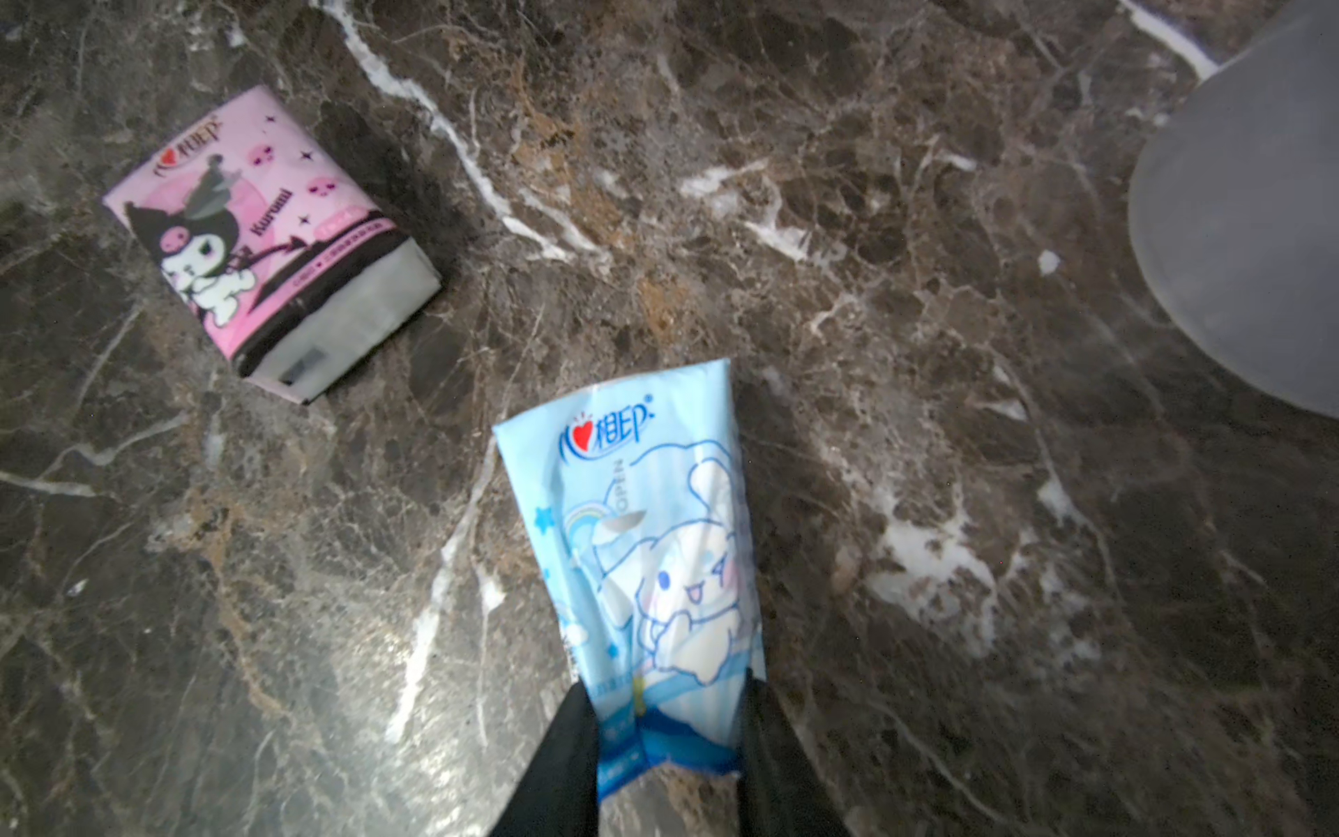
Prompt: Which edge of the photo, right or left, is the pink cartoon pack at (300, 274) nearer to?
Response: left

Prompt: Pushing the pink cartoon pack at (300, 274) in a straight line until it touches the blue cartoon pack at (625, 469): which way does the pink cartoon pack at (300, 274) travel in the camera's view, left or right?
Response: right

